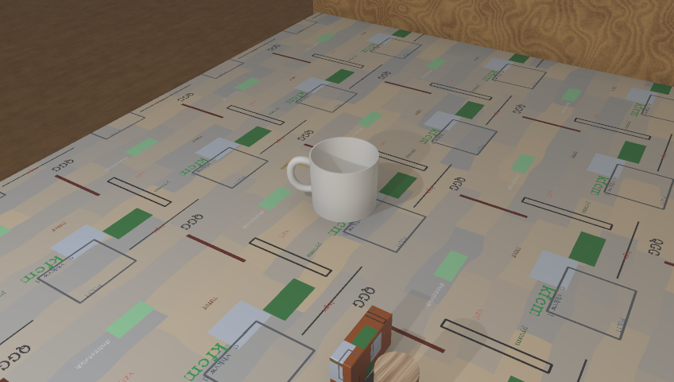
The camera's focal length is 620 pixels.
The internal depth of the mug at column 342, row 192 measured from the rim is 7 cm.
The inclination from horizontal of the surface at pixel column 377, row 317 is 0°.
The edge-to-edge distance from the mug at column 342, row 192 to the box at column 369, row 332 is 18 cm.
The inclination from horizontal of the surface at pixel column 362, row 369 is 90°.
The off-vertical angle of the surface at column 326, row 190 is 1°.
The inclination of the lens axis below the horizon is 35°.
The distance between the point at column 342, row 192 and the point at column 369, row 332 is 22 cm.
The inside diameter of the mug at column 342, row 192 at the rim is 8 cm.
